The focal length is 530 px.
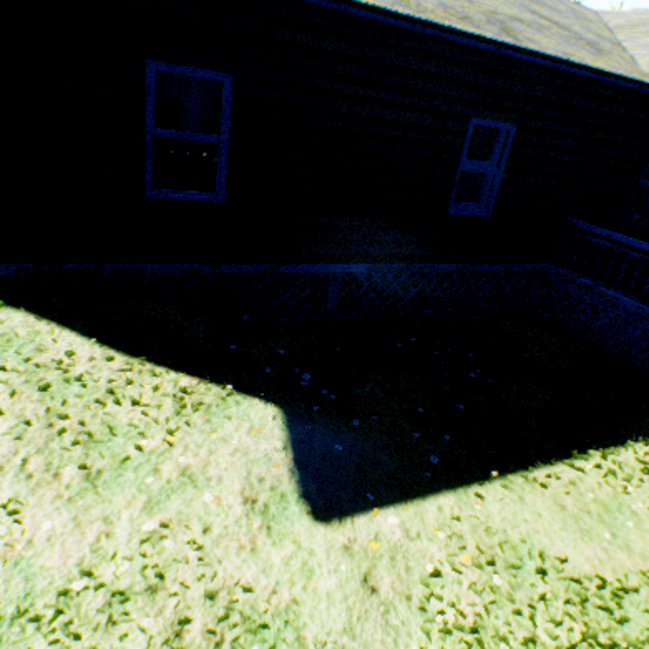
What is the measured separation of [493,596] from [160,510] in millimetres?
2909

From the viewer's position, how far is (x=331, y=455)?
5542 millimetres

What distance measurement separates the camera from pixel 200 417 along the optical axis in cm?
561

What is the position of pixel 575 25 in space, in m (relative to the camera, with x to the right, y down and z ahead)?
(5.08, -6.02, 10.81)

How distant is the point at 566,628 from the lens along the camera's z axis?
4.11m

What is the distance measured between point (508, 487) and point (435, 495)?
921 millimetres

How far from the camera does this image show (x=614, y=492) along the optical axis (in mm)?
5875

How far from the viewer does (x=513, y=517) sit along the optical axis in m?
5.24

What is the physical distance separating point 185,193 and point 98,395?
9.82 ft

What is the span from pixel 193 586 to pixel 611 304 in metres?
8.92

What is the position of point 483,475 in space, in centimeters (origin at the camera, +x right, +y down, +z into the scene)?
(174, 166, 569)

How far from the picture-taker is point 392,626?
3.96 m

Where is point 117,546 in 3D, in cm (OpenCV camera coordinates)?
(-161, 174, 413)

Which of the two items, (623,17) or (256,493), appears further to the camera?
(623,17)

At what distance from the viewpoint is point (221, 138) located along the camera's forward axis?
7045 millimetres

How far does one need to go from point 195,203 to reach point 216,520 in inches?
171

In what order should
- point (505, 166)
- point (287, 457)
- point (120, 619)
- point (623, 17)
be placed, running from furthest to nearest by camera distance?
point (623, 17), point (505, 166), point (287, 457), point (120, 619)

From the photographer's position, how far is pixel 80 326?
21.1 feet

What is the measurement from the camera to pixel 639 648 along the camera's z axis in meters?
4.05

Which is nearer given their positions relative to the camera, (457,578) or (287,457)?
(457,578)

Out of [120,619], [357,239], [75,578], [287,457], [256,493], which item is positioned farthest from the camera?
[357,239]

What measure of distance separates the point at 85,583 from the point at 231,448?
1785mm

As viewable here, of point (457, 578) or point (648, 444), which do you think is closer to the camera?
point (457, 578)
